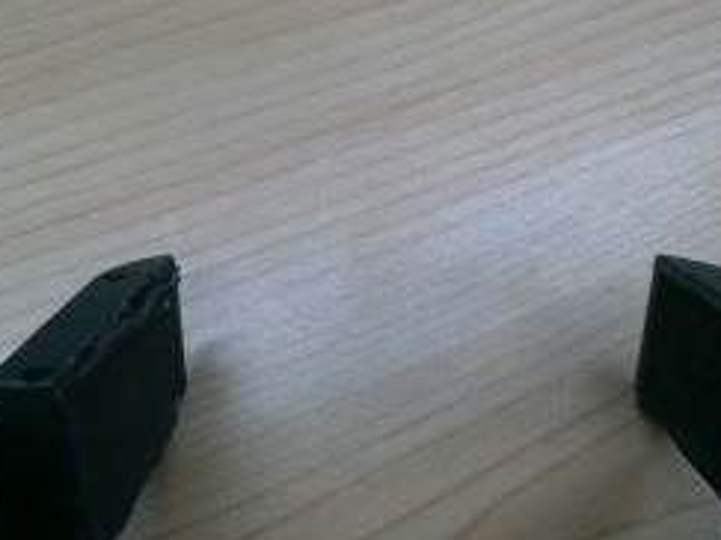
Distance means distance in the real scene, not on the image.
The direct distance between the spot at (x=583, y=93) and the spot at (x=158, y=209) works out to 90 millimeters.
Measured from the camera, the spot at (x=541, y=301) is 113 millimeters away.
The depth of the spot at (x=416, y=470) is 100 millimeters.
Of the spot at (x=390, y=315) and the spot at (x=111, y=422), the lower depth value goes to the spot at (x=111, y=422).
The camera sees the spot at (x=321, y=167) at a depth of 126 millimeters.
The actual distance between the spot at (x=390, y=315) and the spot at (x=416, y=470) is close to 26 millimeters.
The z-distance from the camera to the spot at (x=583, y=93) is 135 millimeters.
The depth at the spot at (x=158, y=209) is 121 millimeters.
